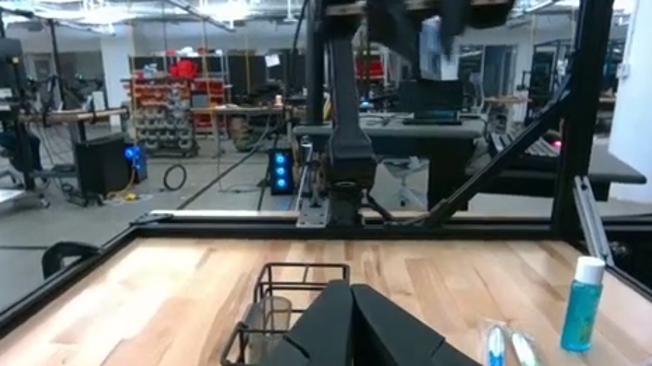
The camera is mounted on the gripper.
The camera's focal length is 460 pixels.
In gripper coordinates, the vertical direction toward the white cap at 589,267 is down.
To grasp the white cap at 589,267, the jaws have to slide right.
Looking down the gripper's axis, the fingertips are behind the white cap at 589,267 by 0.29 metres.
